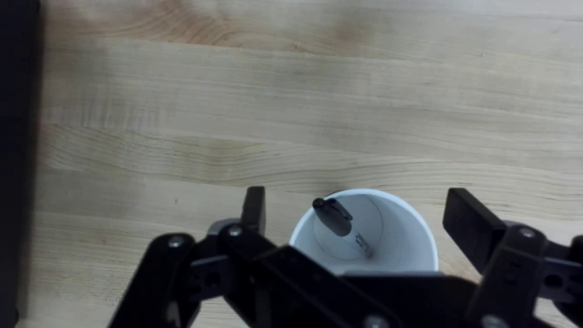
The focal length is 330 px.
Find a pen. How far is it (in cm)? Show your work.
Position in the image: (333, 214)
Opposite edges: (336, 234), (352, 218)
Size in the image = √((352 - 336)² + (234 - 218)²) = 23 px
Actual size ≈ 1.4 cm
Depth = focal length · actual size / size in the image = 330 · 1.4 / 23 = 20.1 cm
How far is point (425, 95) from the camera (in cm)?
29.3
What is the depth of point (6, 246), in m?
0.30
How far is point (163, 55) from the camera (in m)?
0.31
